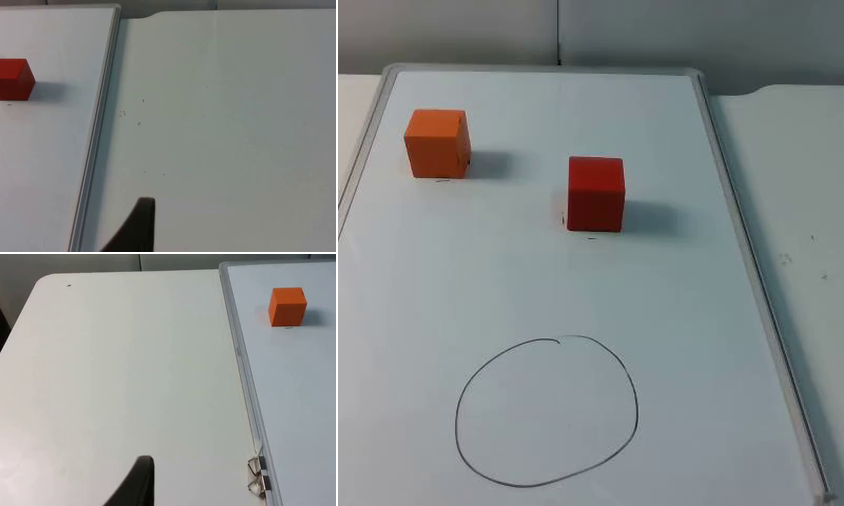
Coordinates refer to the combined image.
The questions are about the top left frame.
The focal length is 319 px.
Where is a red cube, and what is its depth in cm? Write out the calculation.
Position in the image: (16, 78)
Endpoints: (17, 58), (17, 100)
Size in pixels = 100 - 58 = 42 px
True size: about 6.7 cm
Distance from the camera = focal length * true size / size in pixels = 319 * 6.7 / 42 = 50.9 cm
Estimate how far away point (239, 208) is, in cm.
41.5
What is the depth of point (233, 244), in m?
0.39
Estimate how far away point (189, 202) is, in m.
0.42
